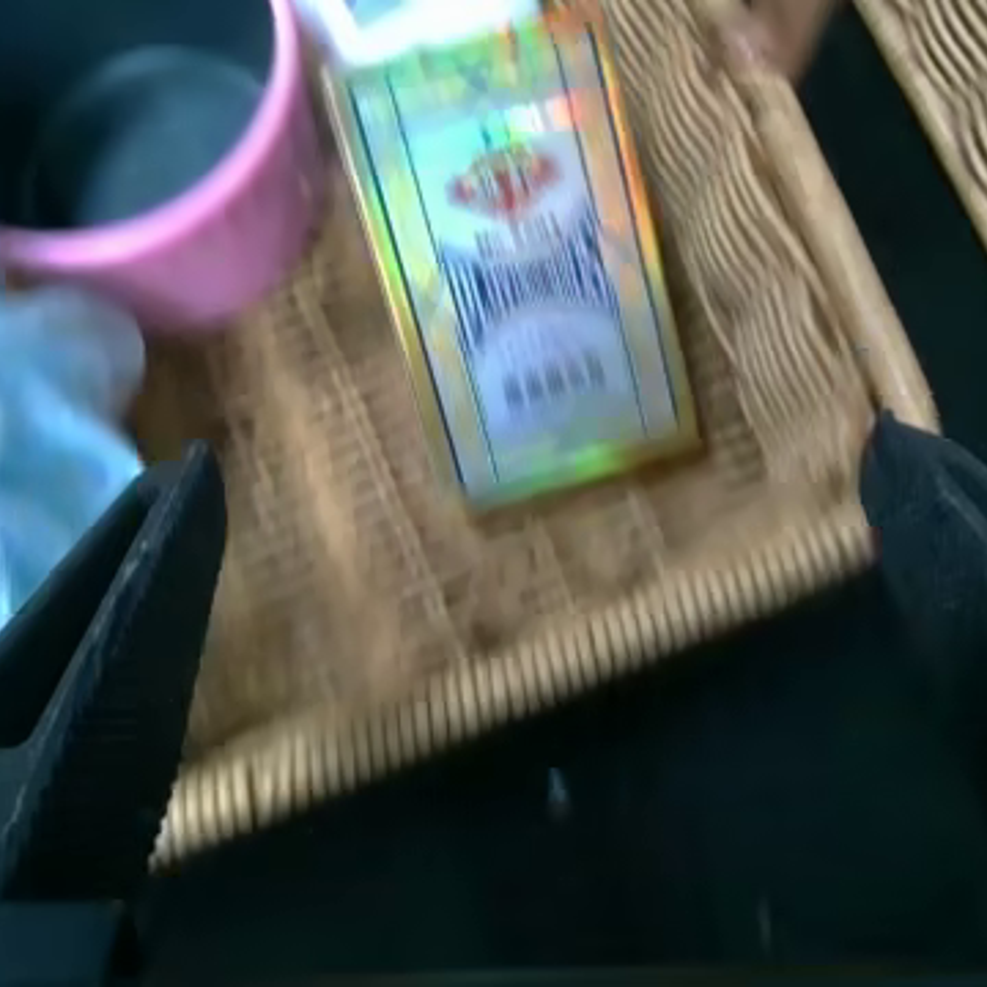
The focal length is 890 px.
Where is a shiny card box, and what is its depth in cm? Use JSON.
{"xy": [478, 124], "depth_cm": 18.5}
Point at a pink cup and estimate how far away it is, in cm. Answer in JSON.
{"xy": [119, 105], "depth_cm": 22.5}
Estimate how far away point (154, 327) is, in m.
0.213
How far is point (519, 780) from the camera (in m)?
0.210
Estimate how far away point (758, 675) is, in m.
0.214
